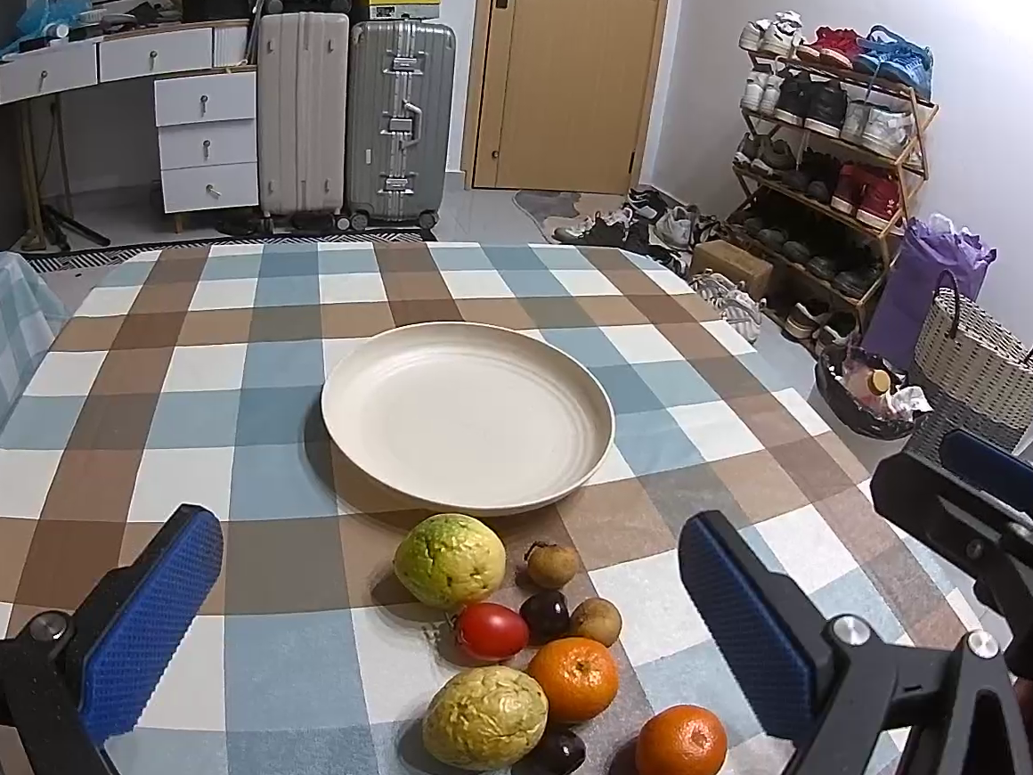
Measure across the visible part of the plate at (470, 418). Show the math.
True span ≈ 19.6 cm
Opposite edges: (323, 396), (611, 439)
Span in the image = sqrt((611 - 323)^2 + (439 - 396)^2) = 291 px
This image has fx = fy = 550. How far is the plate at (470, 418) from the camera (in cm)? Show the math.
Distance from the camera = focal length * true span / span in the image = 550 * 19.6 / 291 = 37.0 cm
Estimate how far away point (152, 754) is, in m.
0.166
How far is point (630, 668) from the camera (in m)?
0.232
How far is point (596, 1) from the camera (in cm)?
205.3
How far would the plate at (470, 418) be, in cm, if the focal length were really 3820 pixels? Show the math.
Distance from the camera = focal length * true span / span in the image = 3820 * 19.6 / 291 = 257.3 cm
